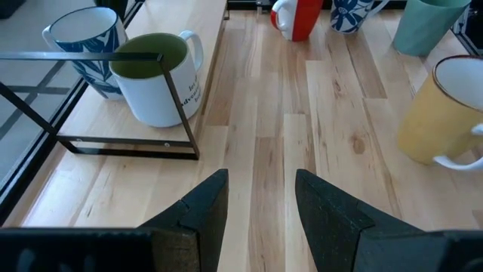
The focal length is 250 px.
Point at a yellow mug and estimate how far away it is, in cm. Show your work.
Position in the image: (440, 133)
Edges: (440, 61), (440, 163)
Apparent size = 163 - 61 = 102 px
True size ≈ 12.5 cm
Depth = focal length × true size / apparent size = 250 × 12.5 / 102 = 30.6 cm
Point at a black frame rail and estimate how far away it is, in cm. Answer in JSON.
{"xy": [16, 56], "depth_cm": 23.0}
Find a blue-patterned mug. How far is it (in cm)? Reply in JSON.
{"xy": [87, 30], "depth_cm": 31.3}
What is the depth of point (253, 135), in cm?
38.0
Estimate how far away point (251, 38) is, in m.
0.539
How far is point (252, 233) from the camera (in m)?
0.293
